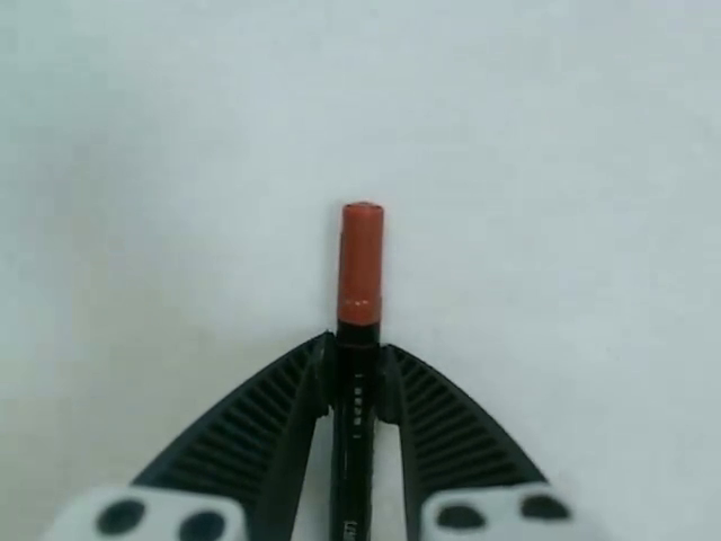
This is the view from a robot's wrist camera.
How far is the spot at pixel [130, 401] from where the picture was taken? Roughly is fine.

Approximately 159 millimeters.

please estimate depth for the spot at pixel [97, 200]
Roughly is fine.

Its depth is about 152 millimeters.

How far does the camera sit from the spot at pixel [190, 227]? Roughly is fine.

Its depth is about 153 millimeters.

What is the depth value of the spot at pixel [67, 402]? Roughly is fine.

I'd estimate 160 millimeters.

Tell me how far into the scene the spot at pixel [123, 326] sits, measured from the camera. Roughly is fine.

About 156 millimeters from the camera.

